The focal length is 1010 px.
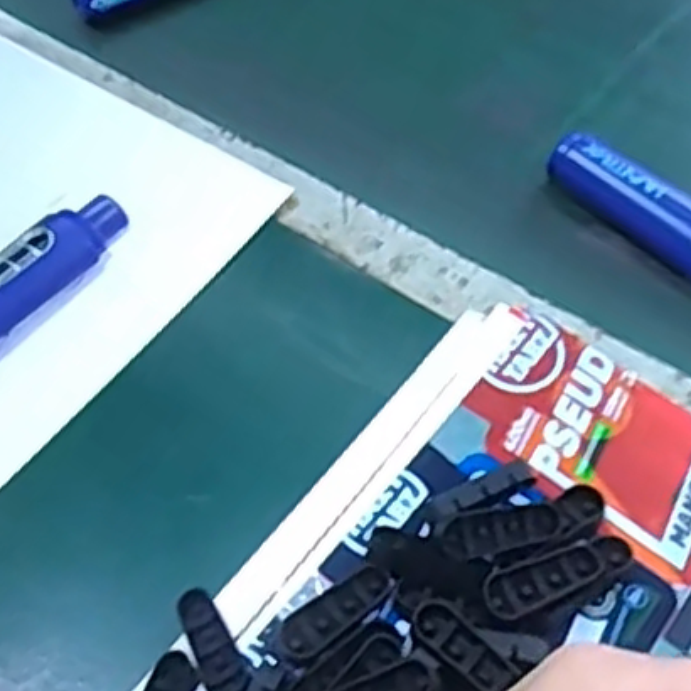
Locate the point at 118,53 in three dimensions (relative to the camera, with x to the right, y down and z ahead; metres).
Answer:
(-0.141, -0.181, 0.614)

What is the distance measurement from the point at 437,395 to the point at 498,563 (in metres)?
0.084

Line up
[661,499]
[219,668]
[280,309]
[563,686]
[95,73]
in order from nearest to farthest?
[563,686] < [219,668] < [661,499] < [280,309] < [95,73]

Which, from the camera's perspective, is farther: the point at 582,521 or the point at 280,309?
the point at 280,309

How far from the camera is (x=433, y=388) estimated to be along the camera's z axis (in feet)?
1.488

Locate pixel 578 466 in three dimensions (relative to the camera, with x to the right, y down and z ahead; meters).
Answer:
(0.097, 0.050, 0.430)

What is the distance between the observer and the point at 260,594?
0.406 meters

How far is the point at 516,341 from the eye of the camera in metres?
0.457

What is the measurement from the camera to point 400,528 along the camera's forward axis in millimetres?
419

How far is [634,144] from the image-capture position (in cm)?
58.7

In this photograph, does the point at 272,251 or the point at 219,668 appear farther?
the point at 272,251

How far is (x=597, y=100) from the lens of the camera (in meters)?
0.578

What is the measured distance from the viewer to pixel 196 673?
0.381 meters

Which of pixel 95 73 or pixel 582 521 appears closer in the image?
pixel 582 521

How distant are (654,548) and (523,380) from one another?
3.44 inches

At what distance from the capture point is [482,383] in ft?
1.475

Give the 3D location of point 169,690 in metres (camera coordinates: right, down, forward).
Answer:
(-0.065, 0.126, 0.379)

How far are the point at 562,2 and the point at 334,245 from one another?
0.247 metres

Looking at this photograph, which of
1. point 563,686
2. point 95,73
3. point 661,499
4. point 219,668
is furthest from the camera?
point 95,73

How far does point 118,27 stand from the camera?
2.047ft

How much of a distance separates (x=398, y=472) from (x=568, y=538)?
0.242ft

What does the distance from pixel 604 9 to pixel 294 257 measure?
27.5 centimetres

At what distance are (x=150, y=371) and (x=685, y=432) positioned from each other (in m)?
0.236
